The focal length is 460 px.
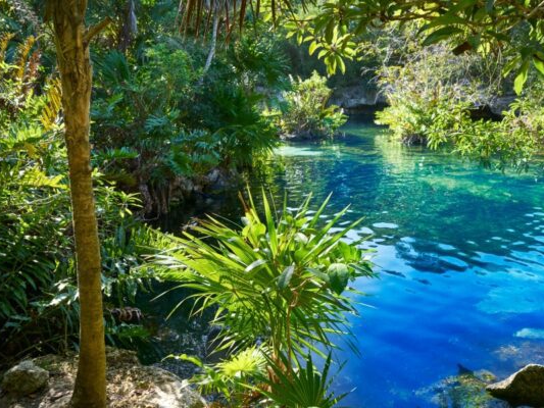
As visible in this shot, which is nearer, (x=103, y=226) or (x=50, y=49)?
(x=103, y=226)

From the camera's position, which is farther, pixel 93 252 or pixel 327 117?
pixel 327 117

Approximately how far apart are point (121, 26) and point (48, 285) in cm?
1086

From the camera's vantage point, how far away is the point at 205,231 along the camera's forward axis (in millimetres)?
2719

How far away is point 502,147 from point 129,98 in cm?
711

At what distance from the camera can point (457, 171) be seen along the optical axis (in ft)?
49.2

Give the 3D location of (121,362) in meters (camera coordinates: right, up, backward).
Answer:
(-1.14, -1.21, -3.55)

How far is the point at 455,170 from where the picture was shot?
15177mm

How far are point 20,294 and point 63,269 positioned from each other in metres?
0.34

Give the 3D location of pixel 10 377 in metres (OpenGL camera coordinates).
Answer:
(-1.61, -1.07, -2.89)

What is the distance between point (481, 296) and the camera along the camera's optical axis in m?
6.11

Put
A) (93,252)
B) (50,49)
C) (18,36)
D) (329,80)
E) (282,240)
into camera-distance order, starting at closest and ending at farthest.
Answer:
(93,252) < (282,240) < (50,49) < (18,36) < (329,80)

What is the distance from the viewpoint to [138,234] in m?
4.15

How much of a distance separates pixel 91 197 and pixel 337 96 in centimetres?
3460

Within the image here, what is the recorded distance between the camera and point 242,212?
35.7 feet

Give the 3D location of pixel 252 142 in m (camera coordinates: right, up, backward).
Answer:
(-0.46, 1.47, -11.05)

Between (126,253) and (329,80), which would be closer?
(126,253)

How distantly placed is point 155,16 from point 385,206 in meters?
9.21

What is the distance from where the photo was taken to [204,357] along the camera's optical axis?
4.54m

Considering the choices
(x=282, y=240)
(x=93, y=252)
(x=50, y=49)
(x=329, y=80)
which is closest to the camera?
(x=93, y=252)

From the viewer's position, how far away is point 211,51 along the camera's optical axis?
11381 millimetres

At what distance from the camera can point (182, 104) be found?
11.1 meters

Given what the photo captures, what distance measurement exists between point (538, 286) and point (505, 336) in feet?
5.70
